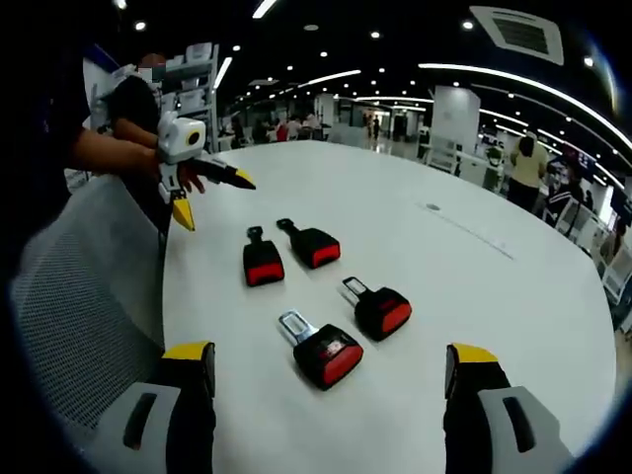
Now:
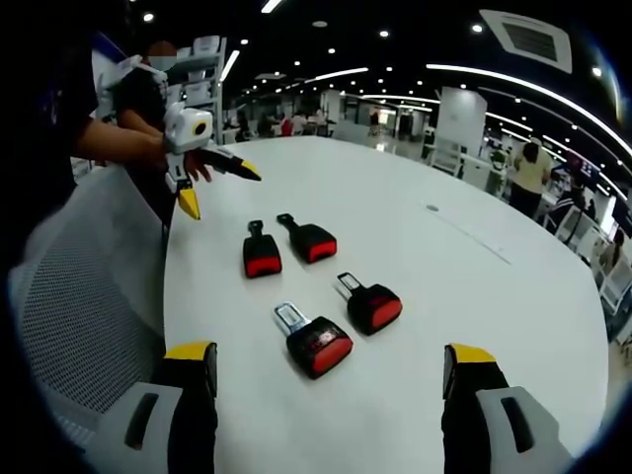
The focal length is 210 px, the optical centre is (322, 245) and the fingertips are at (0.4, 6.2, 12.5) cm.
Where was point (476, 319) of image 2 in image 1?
[482, 318]
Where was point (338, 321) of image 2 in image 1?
[346, 328]
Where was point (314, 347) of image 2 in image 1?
[323, 357]
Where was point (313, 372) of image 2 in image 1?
[323, 384]
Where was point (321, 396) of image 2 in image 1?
[332, 407]
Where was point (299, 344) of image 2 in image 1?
[307, 354]
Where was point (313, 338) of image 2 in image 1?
[321, 347]
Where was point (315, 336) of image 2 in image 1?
[323, 346]
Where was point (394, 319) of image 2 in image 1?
[404, 323]
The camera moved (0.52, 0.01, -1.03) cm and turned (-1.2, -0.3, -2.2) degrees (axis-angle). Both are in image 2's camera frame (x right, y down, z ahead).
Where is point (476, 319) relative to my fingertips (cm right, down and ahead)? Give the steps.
In image 1: (482, 318)
Lens distortion: too large to triangulate
Depth by eye: about 22.5 cm
Right of the camera: about 21.7 cm
Down from the camera: about 10.5 cm
Offset = (right, down, depth) - fingertips = (21.7, 10.5, 22.5) - (0.4, 6.2, 12.5) = (21.3, 4.3, 10.0) cm
Between the fingers? no
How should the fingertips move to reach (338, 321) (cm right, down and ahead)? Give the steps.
In image 1: (346, 328)
Lens distortion: small
Corrected for the turn = (346, 328) rotated by (1.2, 0.3, 2.2) degrees = (344, 324)
Shift in x = 344 - 338 = 6 px, too small to triangulate
Depth by eye: about 23.1 cm
Right of the camera: about 1.8 cm
Down from the camera: about 8.8 cm
Offset = (right, down, depth) - fingertips = (1.8, 8.8, 23.1) - (0.4, 6.2, 12.5) = (1.4, 2.6, 10.6) cm
Between the fingers? no
